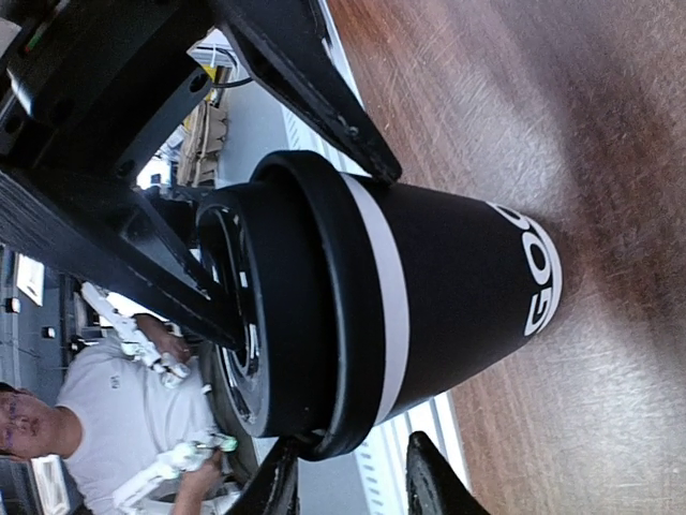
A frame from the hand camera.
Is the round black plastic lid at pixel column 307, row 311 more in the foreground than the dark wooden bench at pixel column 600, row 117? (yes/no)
yes

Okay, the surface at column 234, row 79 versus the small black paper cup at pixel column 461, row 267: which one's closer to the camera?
The small black paper cup at pixel column 461, row 267 sits closer.

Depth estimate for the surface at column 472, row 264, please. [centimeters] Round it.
Estimated at 9 centimeters.

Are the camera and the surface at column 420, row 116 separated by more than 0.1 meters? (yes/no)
yes

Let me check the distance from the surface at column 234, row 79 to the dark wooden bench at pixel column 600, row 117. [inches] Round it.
approx 25 inches

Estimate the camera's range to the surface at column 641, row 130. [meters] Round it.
It's about 0.09 meters away.

